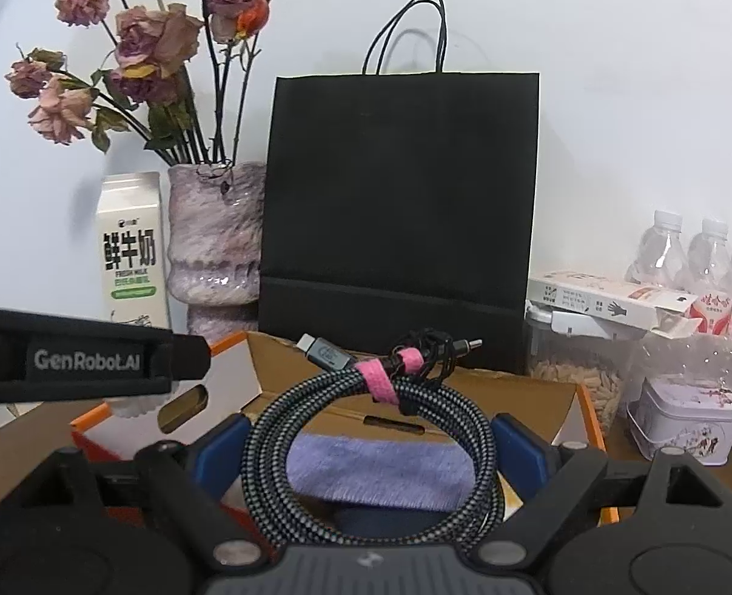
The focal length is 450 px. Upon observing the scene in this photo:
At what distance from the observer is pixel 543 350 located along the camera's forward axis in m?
0.38

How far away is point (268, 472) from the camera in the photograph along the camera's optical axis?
118 mm

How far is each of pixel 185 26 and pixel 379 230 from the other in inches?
10.11

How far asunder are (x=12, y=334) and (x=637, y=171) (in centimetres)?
51.7

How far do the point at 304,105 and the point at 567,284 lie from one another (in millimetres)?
288

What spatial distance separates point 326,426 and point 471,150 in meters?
0.28

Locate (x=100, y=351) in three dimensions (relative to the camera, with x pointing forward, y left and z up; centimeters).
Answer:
(9.7, 6.6, -1.3)

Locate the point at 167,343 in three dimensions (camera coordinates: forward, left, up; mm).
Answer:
(123, 58, -13)

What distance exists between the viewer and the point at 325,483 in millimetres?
235

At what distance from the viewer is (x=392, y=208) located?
384 mm

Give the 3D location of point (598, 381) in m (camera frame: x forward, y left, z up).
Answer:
(0.367, -0.212, -0.075)

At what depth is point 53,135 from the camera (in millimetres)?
342

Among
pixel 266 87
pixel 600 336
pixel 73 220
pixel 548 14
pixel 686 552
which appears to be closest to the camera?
pixel 686 552

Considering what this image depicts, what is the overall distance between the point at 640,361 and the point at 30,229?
1.00m

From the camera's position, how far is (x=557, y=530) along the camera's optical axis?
0.195 ft

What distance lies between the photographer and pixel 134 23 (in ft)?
0.96

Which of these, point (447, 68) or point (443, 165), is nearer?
point (443, 165)

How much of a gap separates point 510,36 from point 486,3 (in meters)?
0.05

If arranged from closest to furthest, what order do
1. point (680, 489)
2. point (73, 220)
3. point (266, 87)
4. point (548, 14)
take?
point (680, 489)
point (548, 14)
point (266, 87)
point (73, 220)

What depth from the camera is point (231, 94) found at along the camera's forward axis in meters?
0.52

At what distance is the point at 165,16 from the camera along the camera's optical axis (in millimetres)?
307

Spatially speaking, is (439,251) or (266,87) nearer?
(439,251)

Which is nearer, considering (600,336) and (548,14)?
(600,336)
